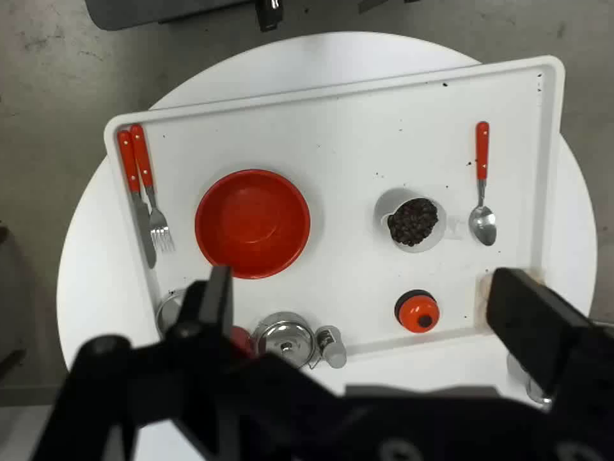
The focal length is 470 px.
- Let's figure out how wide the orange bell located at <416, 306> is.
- 6.9 cm.
